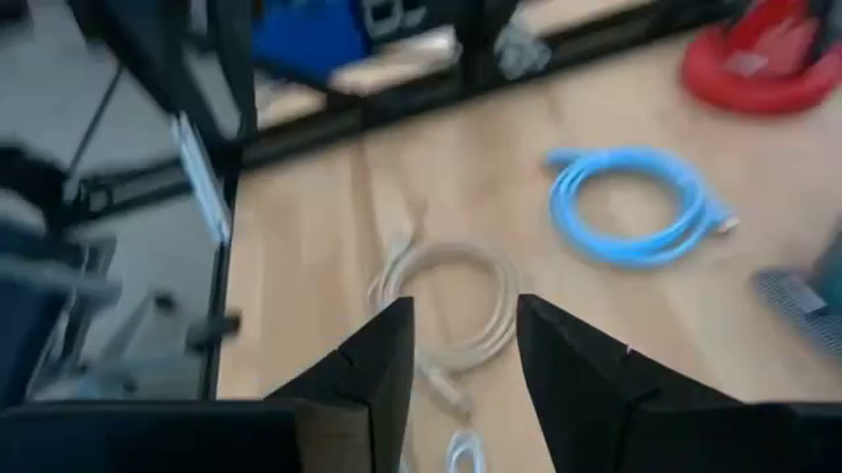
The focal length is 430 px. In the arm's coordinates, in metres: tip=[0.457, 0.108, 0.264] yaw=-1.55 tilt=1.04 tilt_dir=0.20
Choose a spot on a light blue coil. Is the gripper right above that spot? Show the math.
Light blue coil: pixel (653, 250)
Spot straight below the gripper: below the image
Gap right in the image ≈ 0.125 m
Gap up in the image ≈ 0.167 m
Image right, in the arm's axes = (cos(yaw), sin(yaw)) = (cos(-1.55), sin(-1.55)) = (0.021, -1.000)
Image up, in the arm's axes = (-sin(yaw), cos(yaw)) = (1.000, 0.021)
Move = gap right · image right + gap up · image up = 0.125 · (0.021, -1.000) + 0.167 · (1.000, 0.021) = (0.170, -0.121) m
New position = tip + move = (0.457, 0.108) + (0.170, -0.121) = (0.627, -0.013) m
Length of the move = √(0.170² + (-0.121)²) = 0.209 m
Lined up (within 0.02 m)? 0.209 ≥ 0.02, so no
